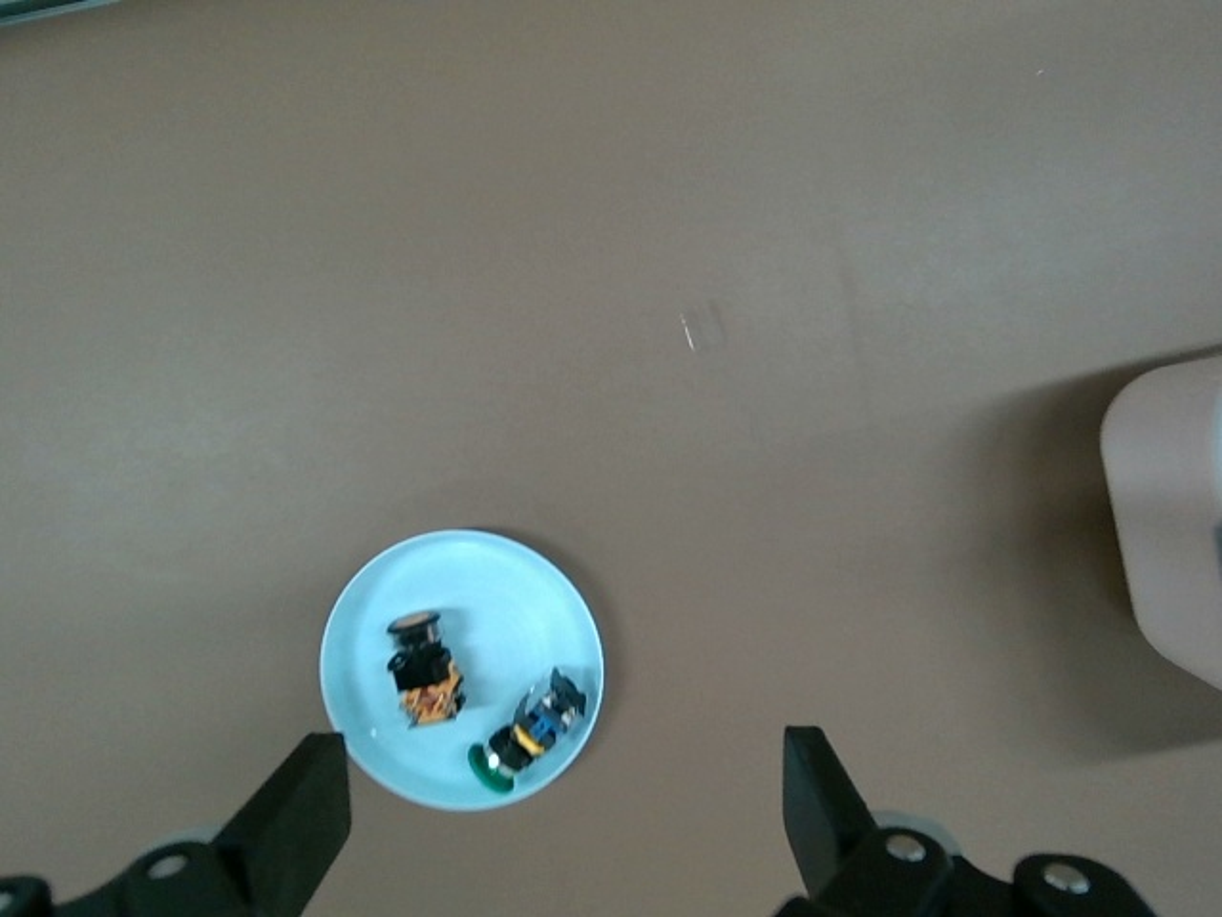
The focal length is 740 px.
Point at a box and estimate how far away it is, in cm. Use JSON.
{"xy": [1175, 516], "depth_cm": 38.7}
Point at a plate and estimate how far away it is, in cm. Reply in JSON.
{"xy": [478, 589], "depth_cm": 48.7}
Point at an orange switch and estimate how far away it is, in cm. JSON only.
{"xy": [424, 673], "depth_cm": 46.2}
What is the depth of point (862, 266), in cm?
47.2
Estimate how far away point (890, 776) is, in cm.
49.2
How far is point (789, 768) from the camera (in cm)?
14.1
